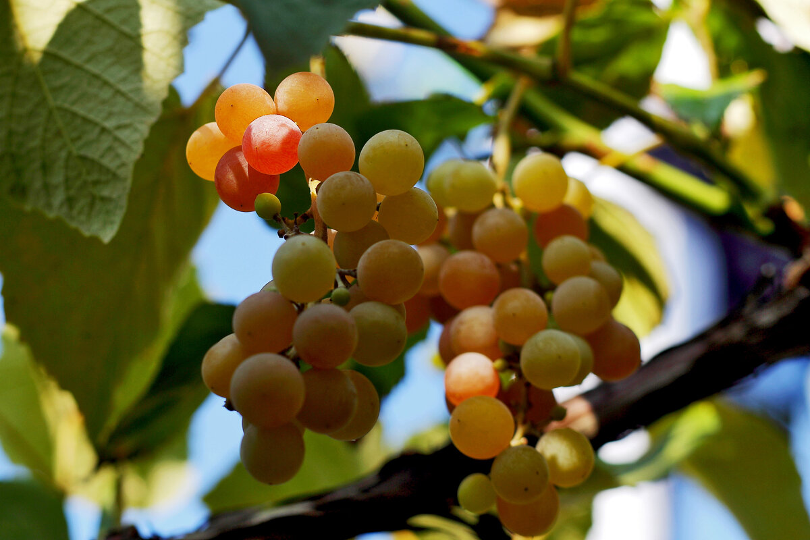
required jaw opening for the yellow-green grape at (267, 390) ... 16 mm
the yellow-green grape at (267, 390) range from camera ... 213 mm
